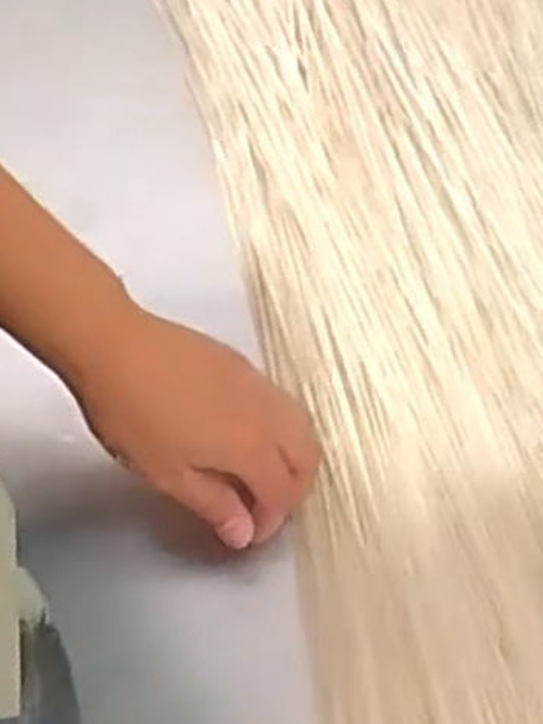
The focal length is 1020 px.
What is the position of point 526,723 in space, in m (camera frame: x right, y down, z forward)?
(0.127, 0.179, 0.498)

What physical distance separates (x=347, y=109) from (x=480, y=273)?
5.33 inches

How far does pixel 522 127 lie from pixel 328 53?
5.20 inches

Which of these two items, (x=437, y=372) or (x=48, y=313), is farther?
(x=437, y=372)

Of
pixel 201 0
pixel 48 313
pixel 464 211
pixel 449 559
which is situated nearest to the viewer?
pixel 48 313

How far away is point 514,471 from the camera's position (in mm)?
535

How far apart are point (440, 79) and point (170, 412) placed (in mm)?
292

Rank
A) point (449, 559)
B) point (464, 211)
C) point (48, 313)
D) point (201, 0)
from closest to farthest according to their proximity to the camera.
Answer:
point (48, 313) → point (449, 559) → point (464, 211) → point (201, 0)

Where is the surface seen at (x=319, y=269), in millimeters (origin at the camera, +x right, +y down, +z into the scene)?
(28, -54, 592)

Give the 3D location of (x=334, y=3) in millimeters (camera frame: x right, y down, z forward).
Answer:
(41, -230, 655)

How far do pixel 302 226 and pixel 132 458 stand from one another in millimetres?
192

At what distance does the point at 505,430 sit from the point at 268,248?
176mm

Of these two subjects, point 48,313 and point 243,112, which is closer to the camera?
point 48,313

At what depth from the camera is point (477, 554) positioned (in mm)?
530

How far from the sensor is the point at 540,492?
529 mm

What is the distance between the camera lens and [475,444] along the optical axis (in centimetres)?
54.5

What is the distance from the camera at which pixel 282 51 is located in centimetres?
64.9

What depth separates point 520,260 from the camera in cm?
58.1

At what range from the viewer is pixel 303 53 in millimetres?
647

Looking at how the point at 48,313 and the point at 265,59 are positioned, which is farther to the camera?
the point at 265,59

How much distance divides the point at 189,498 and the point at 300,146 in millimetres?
243

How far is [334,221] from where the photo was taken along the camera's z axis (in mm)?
599

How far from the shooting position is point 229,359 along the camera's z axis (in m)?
0.50
